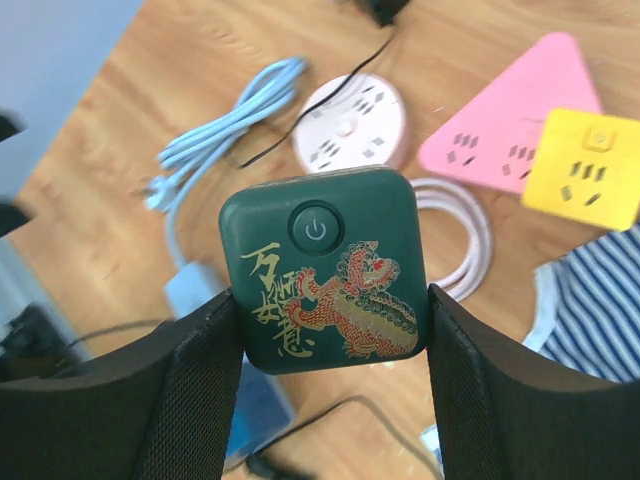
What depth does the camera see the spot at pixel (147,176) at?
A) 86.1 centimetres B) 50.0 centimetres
B) 50.0 centimetres

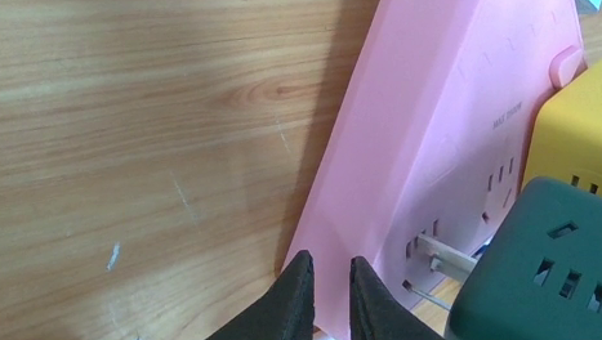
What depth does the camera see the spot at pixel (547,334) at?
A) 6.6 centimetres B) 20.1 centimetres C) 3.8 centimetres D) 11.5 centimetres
D) 11.5 centimetres

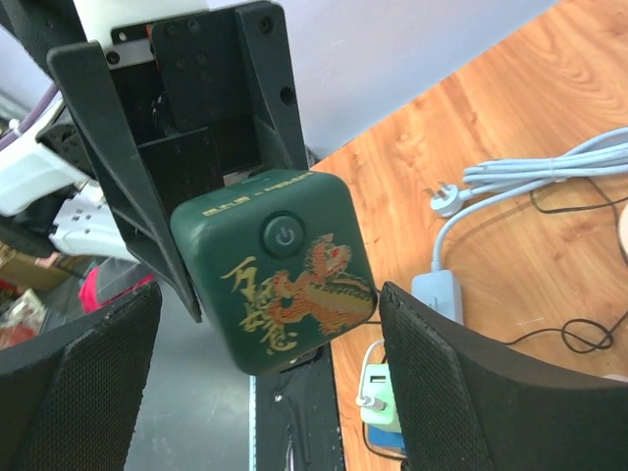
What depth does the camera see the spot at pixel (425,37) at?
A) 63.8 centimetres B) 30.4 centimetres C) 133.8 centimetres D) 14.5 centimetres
A) 63.8 centimetres

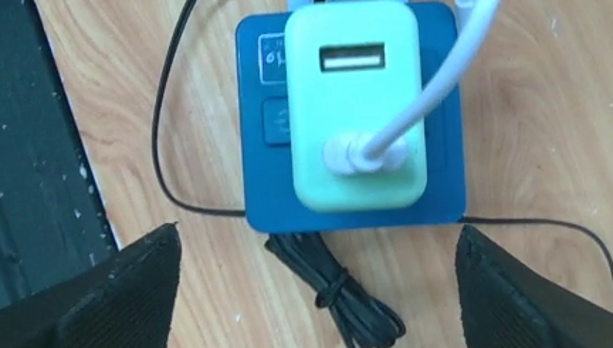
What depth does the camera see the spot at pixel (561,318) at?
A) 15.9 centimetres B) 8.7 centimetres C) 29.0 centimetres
B) 8.7 centimetres

